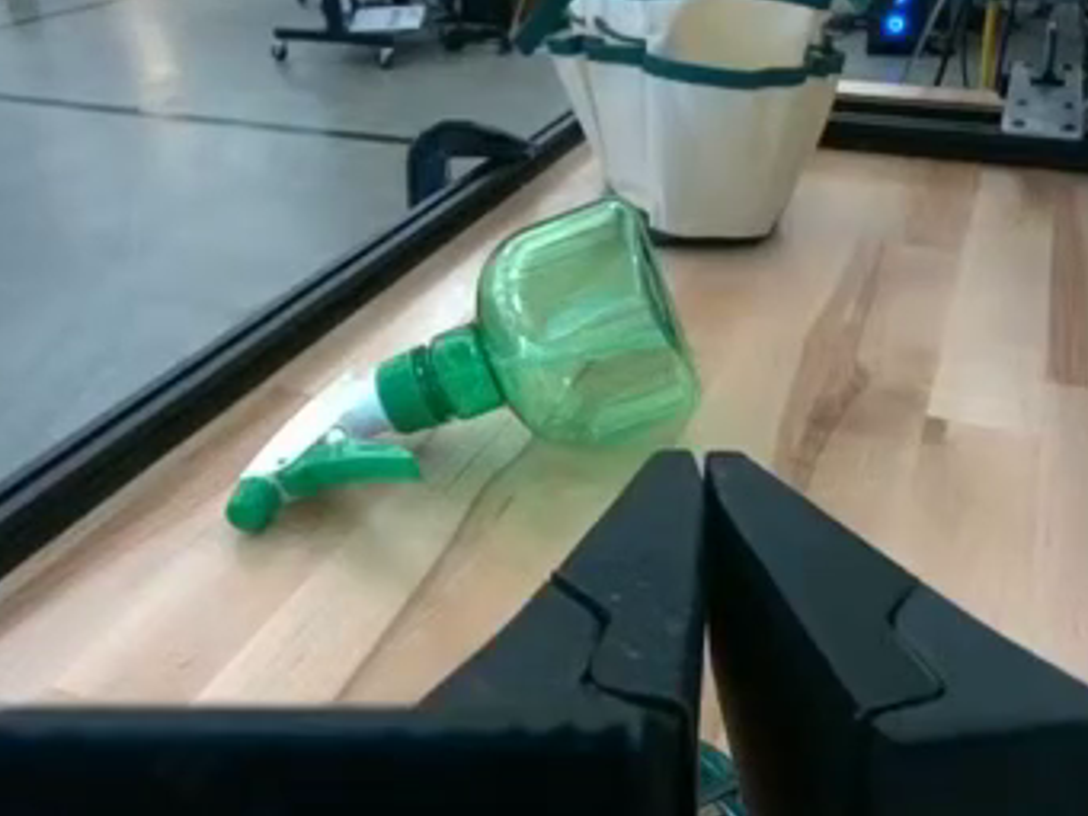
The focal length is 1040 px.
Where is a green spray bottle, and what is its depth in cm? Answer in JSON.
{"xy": [568, 353], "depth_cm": 37.0}
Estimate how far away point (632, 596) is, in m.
0.072
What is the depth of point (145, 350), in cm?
228.0
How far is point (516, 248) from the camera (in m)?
0.377
